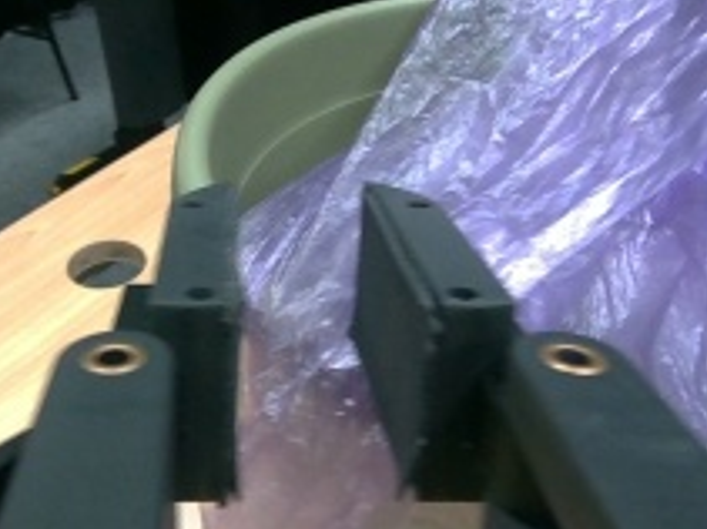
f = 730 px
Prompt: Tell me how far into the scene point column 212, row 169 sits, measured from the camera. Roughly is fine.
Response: About 18 cm

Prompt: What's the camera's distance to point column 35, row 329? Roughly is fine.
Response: About 39 cm

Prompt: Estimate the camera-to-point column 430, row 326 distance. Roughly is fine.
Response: About 8 cm

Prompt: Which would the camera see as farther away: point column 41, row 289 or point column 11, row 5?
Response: Point column 11, row 5

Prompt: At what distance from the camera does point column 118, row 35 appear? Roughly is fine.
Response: About 145 cm

